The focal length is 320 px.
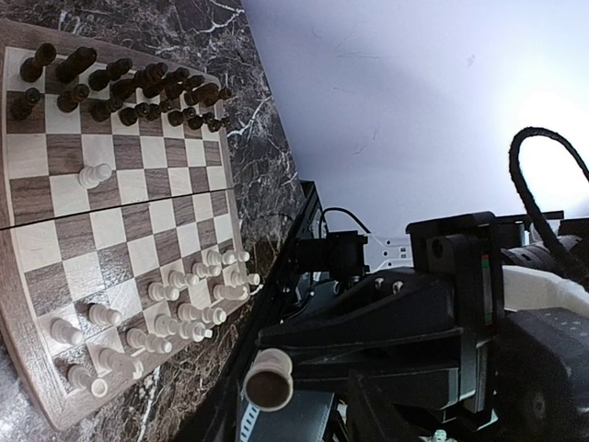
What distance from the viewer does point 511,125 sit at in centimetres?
52.3

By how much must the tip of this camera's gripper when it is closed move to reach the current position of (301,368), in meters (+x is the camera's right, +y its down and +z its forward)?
(0.004, 0.005, 0.026)

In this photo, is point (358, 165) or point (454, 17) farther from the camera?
point (358, 165)

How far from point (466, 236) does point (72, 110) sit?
0.250m

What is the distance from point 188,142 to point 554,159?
739 mm

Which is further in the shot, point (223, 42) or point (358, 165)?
point (358, 165)

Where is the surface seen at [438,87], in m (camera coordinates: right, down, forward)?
(0.300, -0.267, 0.535)

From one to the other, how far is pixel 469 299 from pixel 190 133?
0.971 ft

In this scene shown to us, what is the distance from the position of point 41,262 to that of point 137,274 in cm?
8.7

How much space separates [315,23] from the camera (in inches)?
20.82

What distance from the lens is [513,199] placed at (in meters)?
0.613

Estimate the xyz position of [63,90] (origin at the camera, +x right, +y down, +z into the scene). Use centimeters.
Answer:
(-16.2, -9.6, 17.7)

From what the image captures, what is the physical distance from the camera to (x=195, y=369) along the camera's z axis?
0.322 m

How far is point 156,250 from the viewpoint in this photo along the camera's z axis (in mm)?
261

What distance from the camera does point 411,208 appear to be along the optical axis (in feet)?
2.347

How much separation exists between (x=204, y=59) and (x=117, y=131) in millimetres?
213

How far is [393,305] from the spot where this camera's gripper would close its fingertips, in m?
0.048

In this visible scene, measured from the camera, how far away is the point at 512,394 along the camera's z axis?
0.069 m

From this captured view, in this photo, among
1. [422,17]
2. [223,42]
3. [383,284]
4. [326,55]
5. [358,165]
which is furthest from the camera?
[358,165]

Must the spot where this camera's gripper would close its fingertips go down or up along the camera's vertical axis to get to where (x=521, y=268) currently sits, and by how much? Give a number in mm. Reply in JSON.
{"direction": "up", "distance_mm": 32}

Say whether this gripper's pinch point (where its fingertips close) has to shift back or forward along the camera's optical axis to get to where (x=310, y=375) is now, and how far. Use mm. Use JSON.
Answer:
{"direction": "forward", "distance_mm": 24}

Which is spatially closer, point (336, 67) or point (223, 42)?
point (223, 42)

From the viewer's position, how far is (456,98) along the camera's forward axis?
53.6 centimetres

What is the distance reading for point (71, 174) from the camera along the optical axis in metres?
0.187

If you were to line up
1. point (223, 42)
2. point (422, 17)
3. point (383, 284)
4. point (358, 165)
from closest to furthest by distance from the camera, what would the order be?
point (383, 284) < point (223, 42) < point (422, 17) < point (358, 165)

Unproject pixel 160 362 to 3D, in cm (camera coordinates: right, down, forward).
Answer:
(-11.2, 12.5, 24.8)

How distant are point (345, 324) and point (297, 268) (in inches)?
18.19
